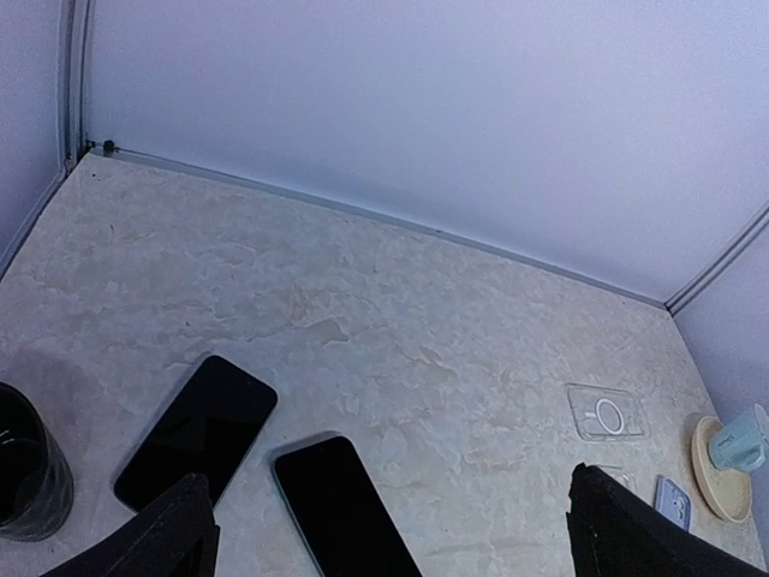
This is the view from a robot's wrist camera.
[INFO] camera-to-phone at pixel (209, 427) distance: 29.3 cm.
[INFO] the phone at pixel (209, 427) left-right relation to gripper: Left.
